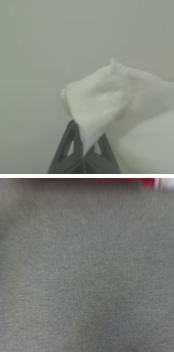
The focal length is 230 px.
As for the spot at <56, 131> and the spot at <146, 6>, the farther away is the spot at <56, 131>.
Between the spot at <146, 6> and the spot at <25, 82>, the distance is 21.6 cm.
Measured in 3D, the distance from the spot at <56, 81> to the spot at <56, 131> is 8.9 cm.
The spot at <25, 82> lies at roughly 37.4 cm from the camera.
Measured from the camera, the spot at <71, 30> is 34.8 cm away.
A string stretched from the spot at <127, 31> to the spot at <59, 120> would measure 17.9 cm.
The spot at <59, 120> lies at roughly 38.6 cm from the camera.
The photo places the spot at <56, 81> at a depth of 37.0 cm.
